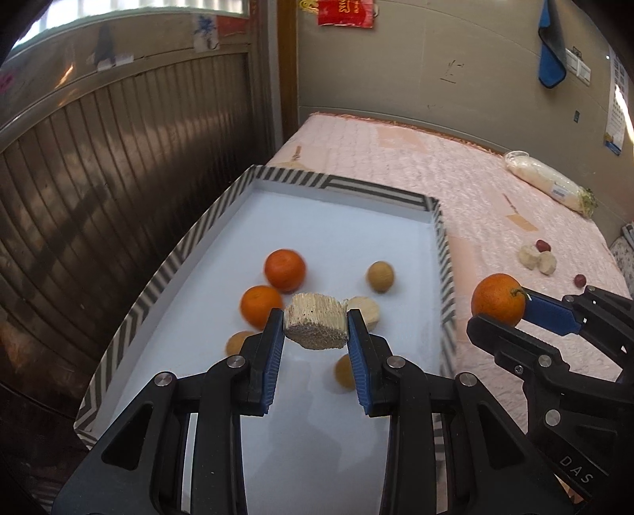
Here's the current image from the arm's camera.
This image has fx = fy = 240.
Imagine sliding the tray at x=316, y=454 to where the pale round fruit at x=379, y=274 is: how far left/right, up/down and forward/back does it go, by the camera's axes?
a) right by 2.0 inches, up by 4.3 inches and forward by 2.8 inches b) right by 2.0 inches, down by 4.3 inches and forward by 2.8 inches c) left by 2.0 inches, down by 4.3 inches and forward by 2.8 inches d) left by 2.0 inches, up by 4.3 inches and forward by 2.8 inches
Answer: a
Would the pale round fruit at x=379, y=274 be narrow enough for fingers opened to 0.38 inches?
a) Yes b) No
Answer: b
